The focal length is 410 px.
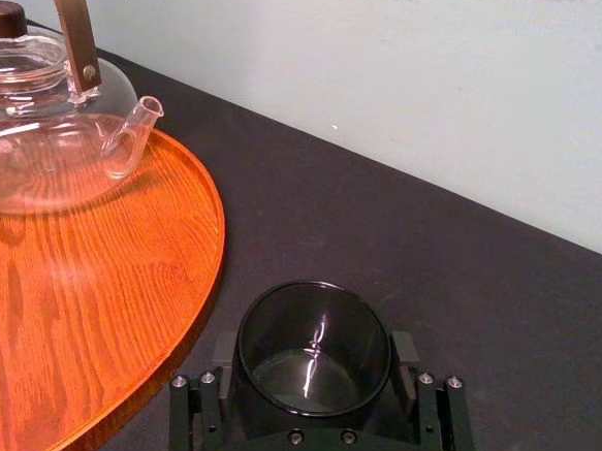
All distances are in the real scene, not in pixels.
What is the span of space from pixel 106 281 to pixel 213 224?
82 millimetres

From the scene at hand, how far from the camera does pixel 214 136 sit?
40.3 cm

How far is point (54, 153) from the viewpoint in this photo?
0.259 m

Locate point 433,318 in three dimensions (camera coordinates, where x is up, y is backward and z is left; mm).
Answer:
(-60, -263, -85)

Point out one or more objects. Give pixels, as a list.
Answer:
- glass (313, 355)

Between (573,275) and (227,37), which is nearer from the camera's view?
(573,275)

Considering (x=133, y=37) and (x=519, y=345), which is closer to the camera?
(x=519, y=345)

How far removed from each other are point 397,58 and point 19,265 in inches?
12.66

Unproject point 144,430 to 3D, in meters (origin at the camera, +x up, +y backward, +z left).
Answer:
(-0.098, -0.192, 0.075)

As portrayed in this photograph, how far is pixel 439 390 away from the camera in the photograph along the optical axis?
0.151 meters

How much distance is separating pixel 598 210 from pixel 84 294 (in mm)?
381

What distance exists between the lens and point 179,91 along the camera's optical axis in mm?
472

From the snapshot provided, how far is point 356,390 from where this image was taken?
194mm

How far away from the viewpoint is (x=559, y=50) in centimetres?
28.2

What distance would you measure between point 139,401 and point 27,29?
248 mm

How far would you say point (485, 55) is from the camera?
1.010 feet

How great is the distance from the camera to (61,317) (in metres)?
0.229

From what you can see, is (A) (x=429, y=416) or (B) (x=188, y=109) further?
(B) (x=188, y=109)
